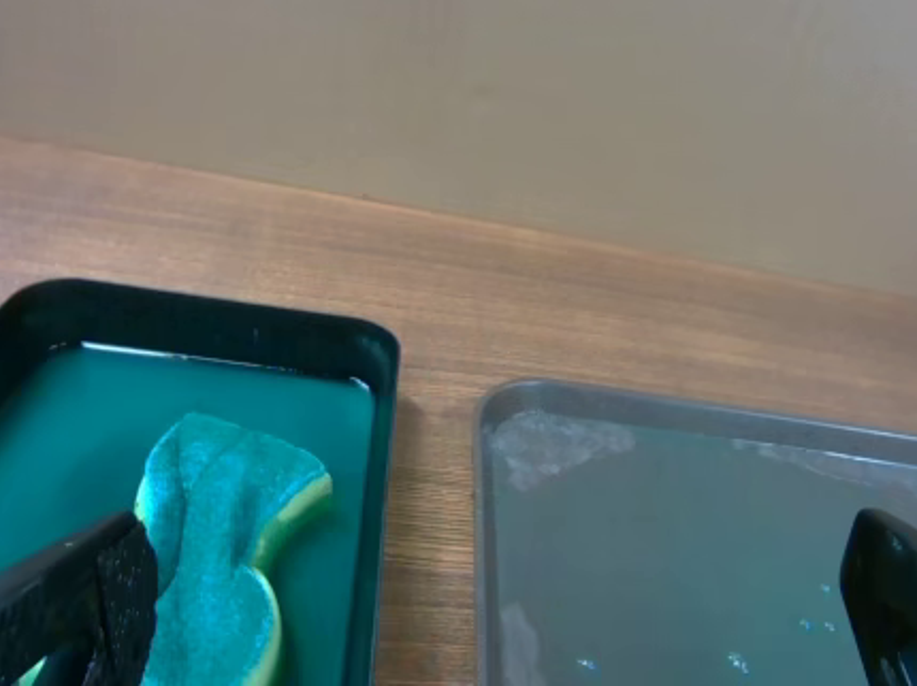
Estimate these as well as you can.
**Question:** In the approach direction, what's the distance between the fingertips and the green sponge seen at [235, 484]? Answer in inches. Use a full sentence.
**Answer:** In the gripper's forward direction, the gap from the tips to the green sponge seen at [235, 484] measures 5.5 inches.

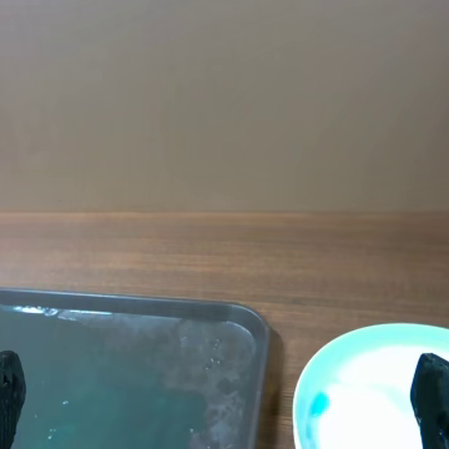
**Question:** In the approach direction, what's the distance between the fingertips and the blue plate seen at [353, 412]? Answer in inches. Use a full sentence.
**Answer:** In the gripper's forward direction, the gap from the tips to the blue plate seen at [353, 412] measures 5.2 inches.

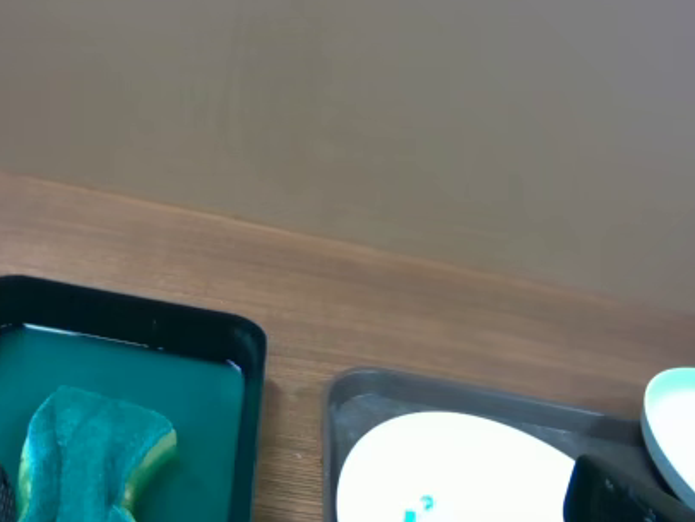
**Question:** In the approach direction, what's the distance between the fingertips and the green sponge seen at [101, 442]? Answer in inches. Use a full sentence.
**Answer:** In the gripper's forward direction, the gap from the tips to the green sponge seen at [101, 442] measures 5.5 inches.

